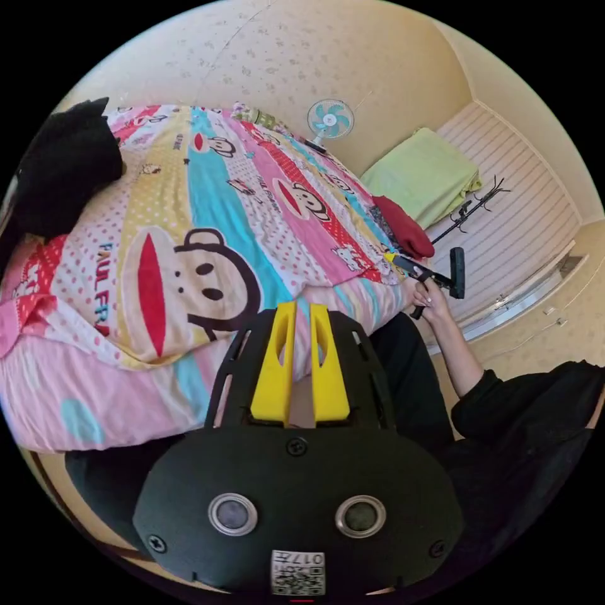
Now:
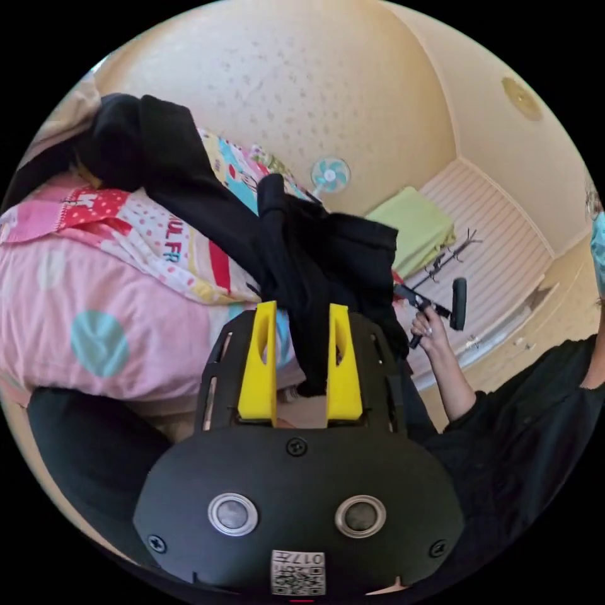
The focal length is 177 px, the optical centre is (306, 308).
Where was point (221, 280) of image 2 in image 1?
[155, 329]
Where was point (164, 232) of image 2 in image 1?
[93, 284]
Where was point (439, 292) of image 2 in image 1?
[466, 242]
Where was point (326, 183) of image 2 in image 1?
[327, 128]
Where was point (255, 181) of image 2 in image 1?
[231, 144]
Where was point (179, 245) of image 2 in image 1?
[106, 294]
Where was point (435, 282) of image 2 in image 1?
[462, 231]
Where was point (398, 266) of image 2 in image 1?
[420, 215]
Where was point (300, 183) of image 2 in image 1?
[297, 133]
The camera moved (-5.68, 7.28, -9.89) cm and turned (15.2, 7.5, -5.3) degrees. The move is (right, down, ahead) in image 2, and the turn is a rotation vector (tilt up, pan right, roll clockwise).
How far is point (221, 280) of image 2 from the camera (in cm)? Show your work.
In image 1: (155, 329)
Lens distortion: too large to triangulate
Depth ≈ 20.6 cm
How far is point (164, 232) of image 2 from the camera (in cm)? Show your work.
In image 1: (93, 284)
Lens distortion: too large to triangulate
Depth ≈ 17.8 cm
